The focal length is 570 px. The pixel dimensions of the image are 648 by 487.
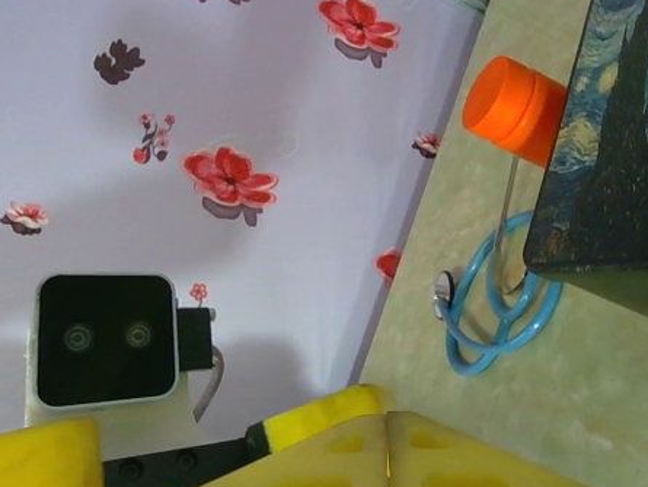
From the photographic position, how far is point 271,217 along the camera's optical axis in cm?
73.7

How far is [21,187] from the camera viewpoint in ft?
2.210

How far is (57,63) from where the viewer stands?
685 millimetres

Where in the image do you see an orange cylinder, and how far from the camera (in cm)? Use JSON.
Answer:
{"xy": [519, 110], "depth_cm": 32.1}

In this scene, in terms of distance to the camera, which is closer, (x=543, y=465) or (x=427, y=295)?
(x=543, y=465)

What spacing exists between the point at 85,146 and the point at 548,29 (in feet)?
1.751

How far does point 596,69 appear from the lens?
0.898ft

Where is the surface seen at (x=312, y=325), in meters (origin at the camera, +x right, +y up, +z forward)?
(-0.014, -0.106, 0.745)

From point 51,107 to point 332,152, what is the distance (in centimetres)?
33.9

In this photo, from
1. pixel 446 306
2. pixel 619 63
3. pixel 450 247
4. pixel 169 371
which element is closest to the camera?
pixel 169 371

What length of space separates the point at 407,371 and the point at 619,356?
275mm

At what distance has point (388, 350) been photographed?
0.626 metres

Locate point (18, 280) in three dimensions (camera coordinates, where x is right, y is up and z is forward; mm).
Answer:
(-342, -41, 670)

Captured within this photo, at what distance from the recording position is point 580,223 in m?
0.243

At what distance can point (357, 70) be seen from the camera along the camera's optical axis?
0.767m

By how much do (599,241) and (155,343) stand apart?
0.177 meters

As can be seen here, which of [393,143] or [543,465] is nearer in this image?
[543,465]

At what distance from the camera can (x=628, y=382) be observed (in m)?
0.294
